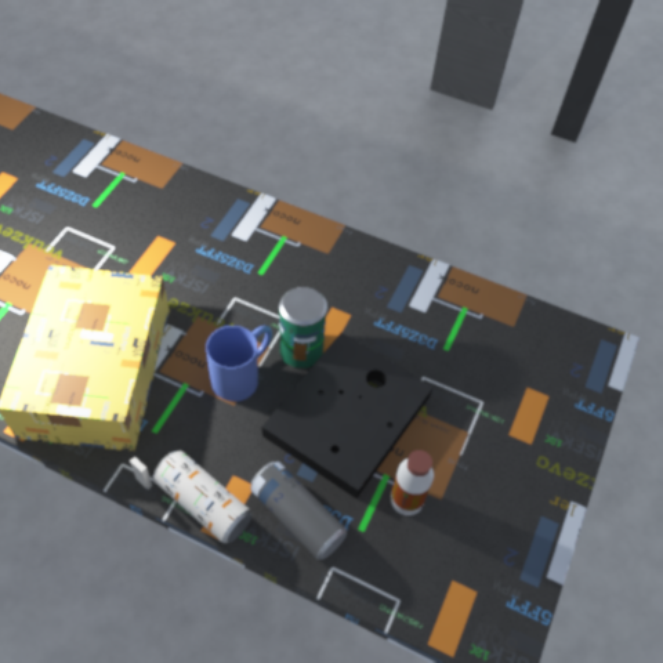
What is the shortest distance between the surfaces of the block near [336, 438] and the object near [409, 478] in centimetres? 3.3
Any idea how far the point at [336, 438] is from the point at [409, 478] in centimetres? 14.0
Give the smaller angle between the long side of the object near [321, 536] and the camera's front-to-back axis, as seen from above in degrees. 49
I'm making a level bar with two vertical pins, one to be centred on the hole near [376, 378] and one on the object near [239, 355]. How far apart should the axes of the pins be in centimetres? 20.6
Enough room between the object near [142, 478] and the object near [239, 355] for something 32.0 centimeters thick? No
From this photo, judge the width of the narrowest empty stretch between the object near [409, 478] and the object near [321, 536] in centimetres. 7.9
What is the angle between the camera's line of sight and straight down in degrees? 34
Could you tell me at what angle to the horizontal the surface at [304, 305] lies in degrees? 0
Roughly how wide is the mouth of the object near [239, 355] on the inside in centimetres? 6.8
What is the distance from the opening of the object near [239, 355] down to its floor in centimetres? 8.7
